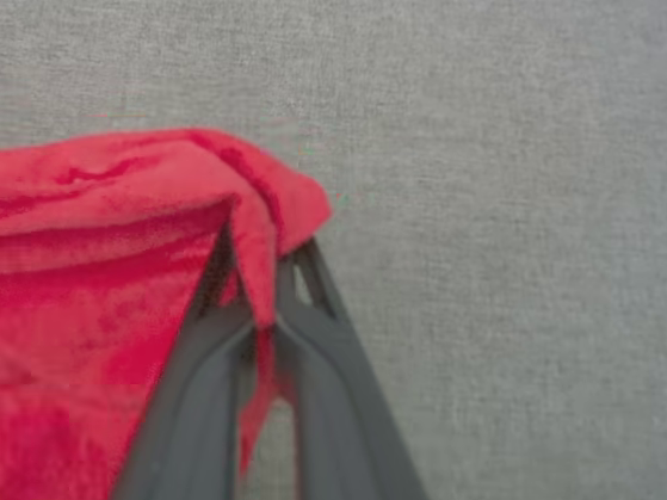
the surface at <160, 224> camera depth ... 0.168 metres
camera-to-surface at <649, 288> distance ... 0.211 metres
camera-to-surface at <560, 372> distance ... 0.197 metres
more remote of the surface at <532, 142> and the surface at <30, 193> ... the surface at <532, 142>
the surface at <473, 476> camera range ... 0.184 metres
depth of the surface at <55, 189> ... 0.163 metres
the surface at <532, 142>–the surface at <560, 372> distance ... 0.079 metres
